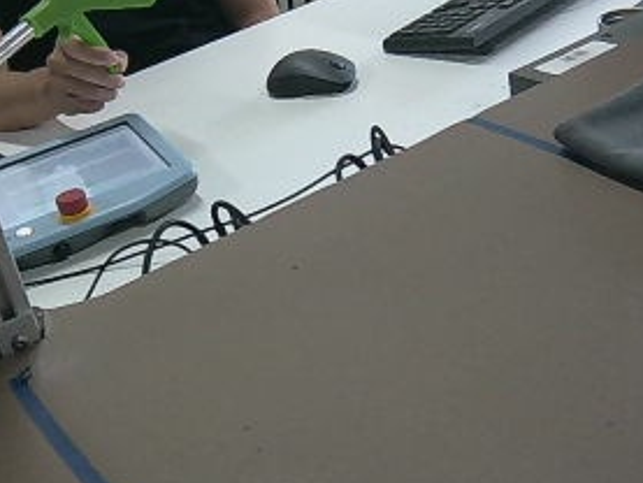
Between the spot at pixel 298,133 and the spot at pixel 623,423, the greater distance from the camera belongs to the spot at pixel 298,133.
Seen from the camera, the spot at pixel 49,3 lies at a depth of 41.3 inches.
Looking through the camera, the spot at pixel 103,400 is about 23.6 inches away.
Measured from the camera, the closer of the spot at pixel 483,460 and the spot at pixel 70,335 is the spot at pixel 483,460.
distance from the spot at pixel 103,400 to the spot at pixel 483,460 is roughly 8.7 inches
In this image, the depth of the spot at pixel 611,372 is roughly 21.2 inches.
